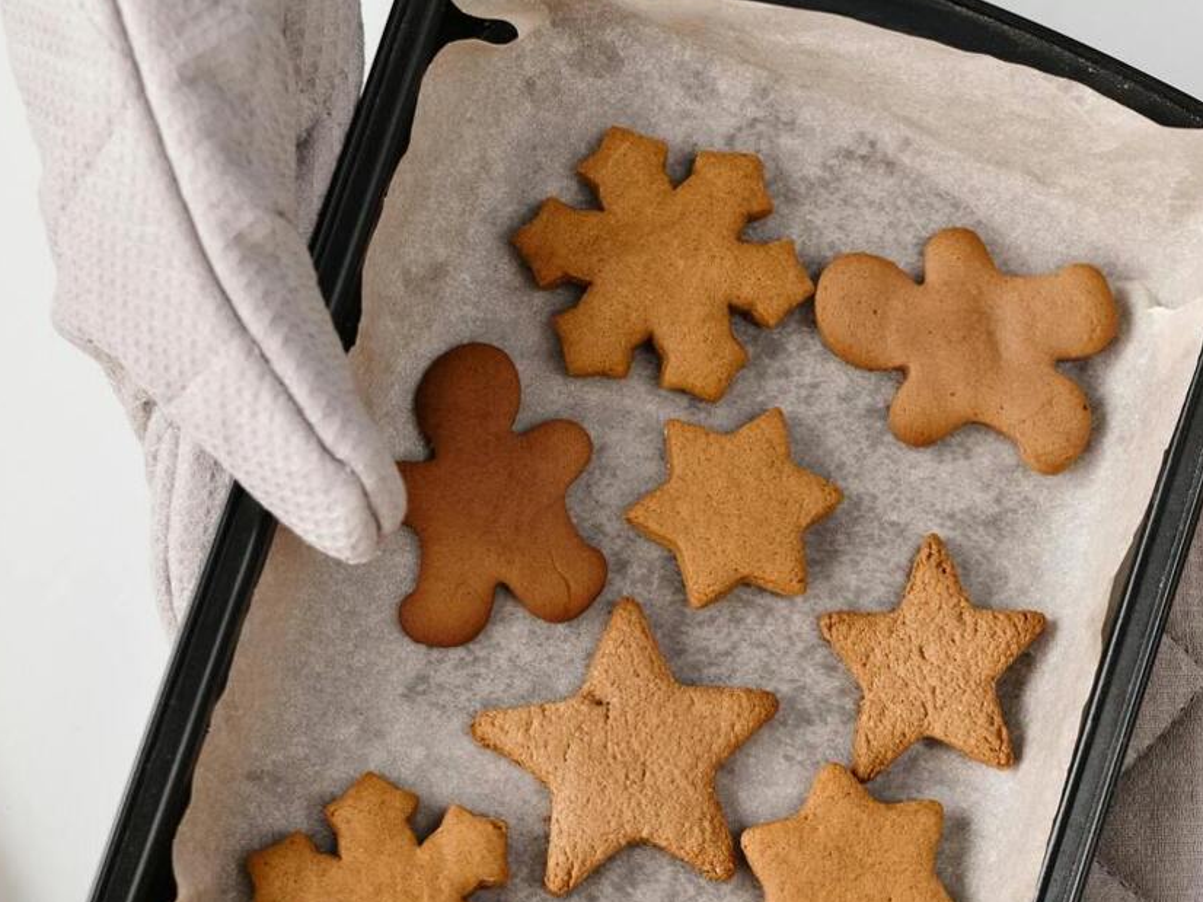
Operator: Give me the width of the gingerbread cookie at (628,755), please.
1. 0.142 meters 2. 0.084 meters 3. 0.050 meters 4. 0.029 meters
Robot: 2
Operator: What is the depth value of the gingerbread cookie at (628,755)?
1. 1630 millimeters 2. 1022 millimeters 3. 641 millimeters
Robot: 3
